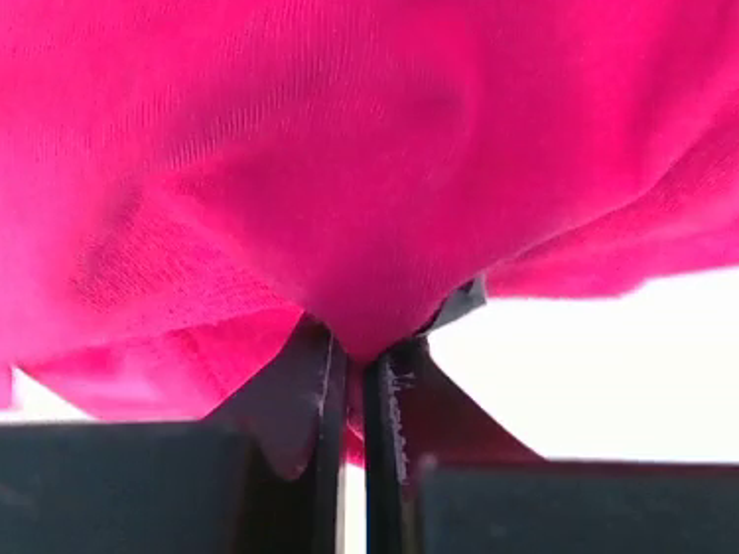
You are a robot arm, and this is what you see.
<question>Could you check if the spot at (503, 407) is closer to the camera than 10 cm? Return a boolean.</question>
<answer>False</answer>
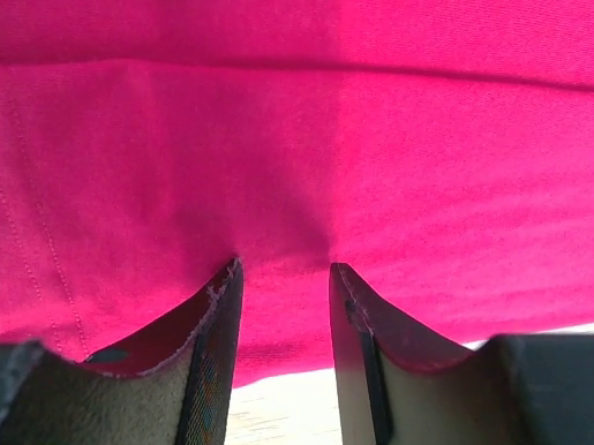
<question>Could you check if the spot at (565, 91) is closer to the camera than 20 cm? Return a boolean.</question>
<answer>True</answer>
